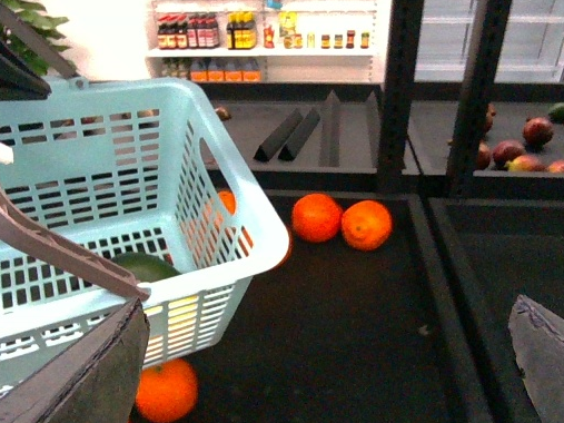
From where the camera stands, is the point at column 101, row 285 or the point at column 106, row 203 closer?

The point at column 101, row 285.

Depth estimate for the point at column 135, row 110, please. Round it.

0.50 m.

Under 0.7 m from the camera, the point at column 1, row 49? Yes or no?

Yes.

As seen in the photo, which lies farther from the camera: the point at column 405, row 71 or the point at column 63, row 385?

The point at column 405, row 71.

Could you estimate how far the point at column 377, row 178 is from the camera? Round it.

0.88 m.

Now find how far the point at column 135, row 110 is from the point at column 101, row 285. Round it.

0.29 m.

